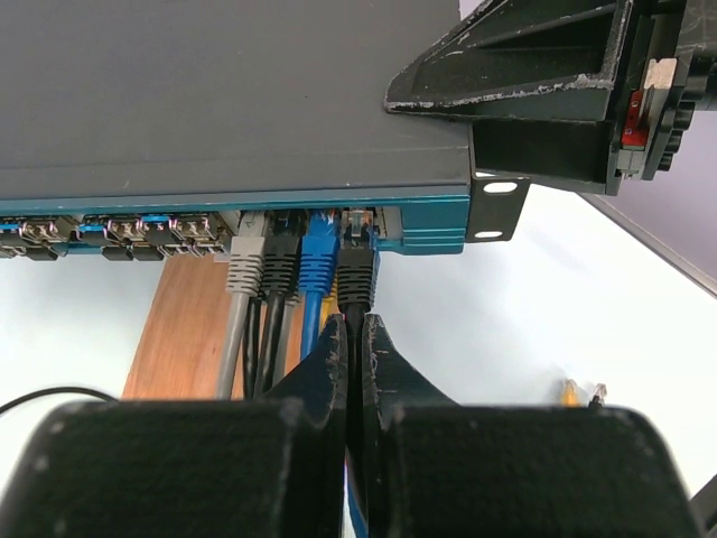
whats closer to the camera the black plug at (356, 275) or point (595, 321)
the black plug at (356, 275)
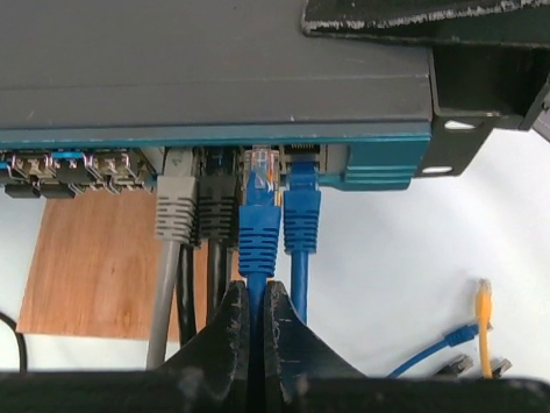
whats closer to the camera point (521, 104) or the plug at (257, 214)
the plug at (257, 214)
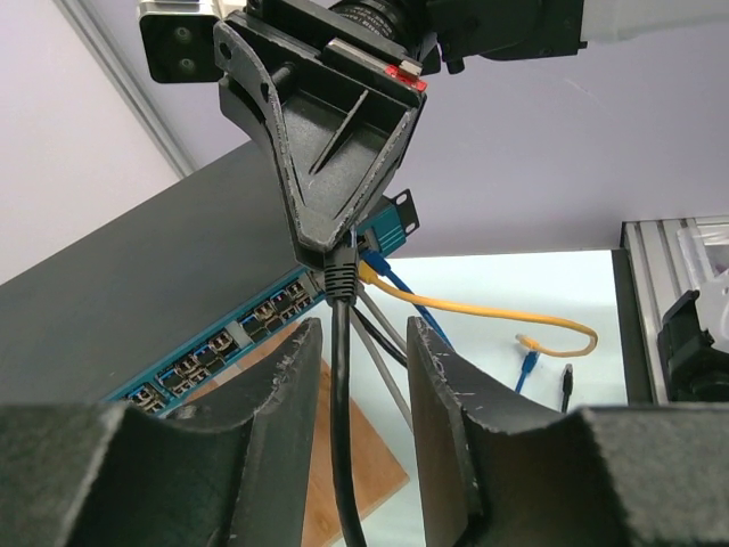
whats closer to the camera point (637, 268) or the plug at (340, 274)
the plug at (340, 274)
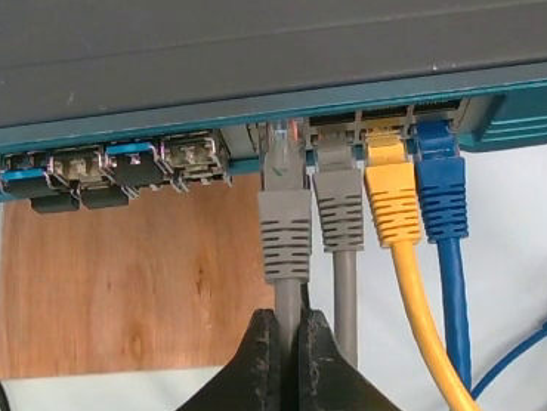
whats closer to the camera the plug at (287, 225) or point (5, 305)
the plug at (287, 225)
